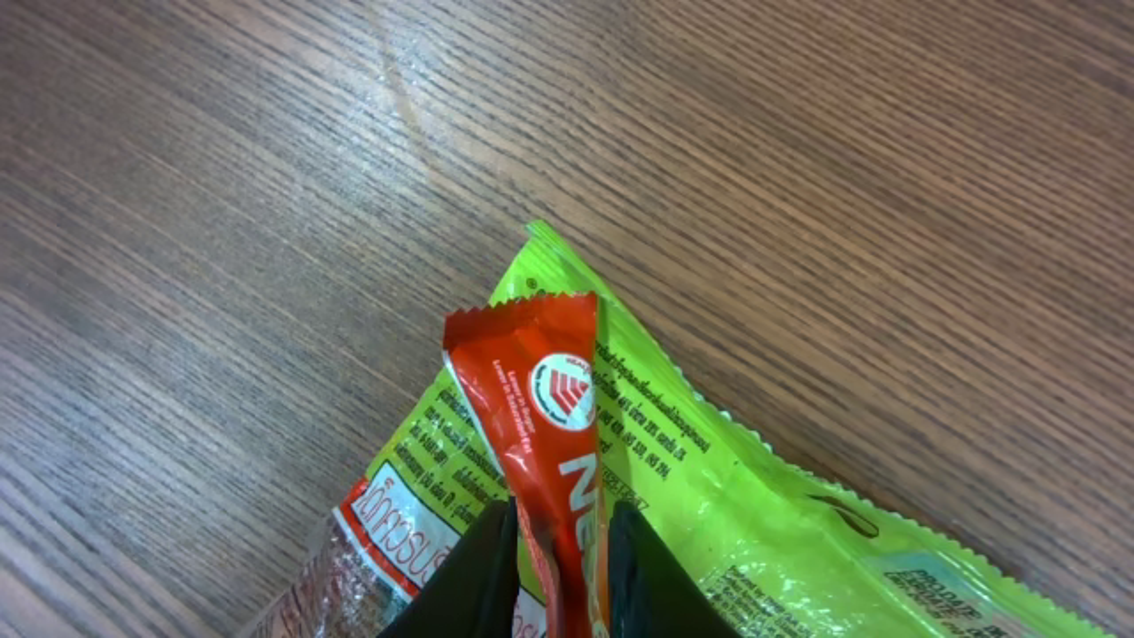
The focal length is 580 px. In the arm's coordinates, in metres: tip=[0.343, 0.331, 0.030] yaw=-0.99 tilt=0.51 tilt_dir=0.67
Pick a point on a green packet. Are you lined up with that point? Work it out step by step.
Green packet: at (808, 564)
Where the gripper would land: (562, 517)
Error right in the image ≈ 0.049 m
Error up in the image ≈ -0.013 m
Image right, in the arm's axes = (cos(yaw), sin(yaw)) = (cos(-0.99), sin(-0.99)) = (0.549, -0.836)
Image up, in the arm's axes = (-sin(yaw), cos(yaw)) = (0.836, 0.549)
Move = error right * image right + error up * image up = 0.049 * (0.549, -0.836) + (-0.013) * (0.836, 0.549) = (0.016, -0.048) m
Target = tip + move = (0.343, 0.331) + (0.016, -0.048) = (0.359, 0.283) m
Distance to move = sqrt(0.016^2 + (-0.048)^2) = 0.051 m
Lined up (within 0.02 m)? 0.051 >= 0.02, so no
